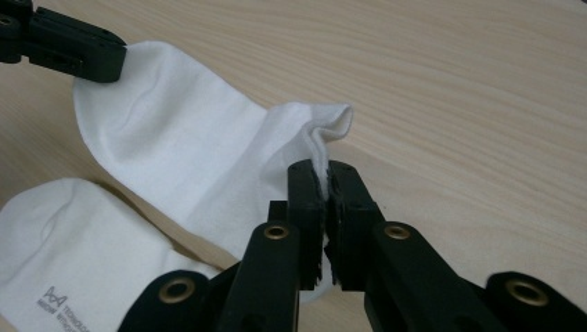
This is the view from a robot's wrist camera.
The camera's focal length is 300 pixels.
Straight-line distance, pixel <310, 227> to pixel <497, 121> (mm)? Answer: Approximately 187 millimetres.
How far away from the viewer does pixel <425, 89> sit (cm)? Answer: The depth is 21.8 centimetres.
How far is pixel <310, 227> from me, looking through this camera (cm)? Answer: Estimated at 7.5 centimetres.
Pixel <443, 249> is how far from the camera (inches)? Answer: Pixel <443, 249> sits about 6.4 inches away.
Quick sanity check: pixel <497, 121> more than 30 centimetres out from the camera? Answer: no
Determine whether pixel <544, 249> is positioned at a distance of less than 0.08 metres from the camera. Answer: no
